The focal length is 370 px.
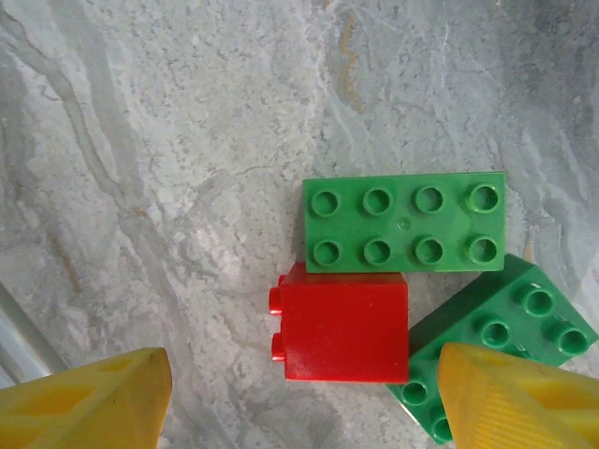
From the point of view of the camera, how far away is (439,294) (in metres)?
0.137

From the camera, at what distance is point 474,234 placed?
114 mm

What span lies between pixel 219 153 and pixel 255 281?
5.2 cm

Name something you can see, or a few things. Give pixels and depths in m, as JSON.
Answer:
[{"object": "long green brick", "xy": [404, 223], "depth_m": 0.116}, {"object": "red brick", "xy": [344, 324], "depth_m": 0.111}]

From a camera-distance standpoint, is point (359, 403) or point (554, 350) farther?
point (359, 403)

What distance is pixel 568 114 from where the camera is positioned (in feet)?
0.409

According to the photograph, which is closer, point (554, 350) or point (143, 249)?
point (554, 350)

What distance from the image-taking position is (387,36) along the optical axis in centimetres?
12.9

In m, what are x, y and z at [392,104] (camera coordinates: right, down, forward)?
(0.033, -0.044, 0.132)

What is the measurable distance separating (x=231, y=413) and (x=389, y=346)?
84 millimetres

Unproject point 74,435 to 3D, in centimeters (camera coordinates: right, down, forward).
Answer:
(-3.6, 3.3, 5.7)

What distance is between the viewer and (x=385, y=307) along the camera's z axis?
0.108 m

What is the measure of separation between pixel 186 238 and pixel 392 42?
0.107 meters

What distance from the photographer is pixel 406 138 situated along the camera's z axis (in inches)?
5.21

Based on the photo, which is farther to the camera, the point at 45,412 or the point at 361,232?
the point at 361,232

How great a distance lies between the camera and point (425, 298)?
138 mm

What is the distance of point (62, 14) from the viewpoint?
0.143 m

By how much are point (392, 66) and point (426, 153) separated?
0.033m
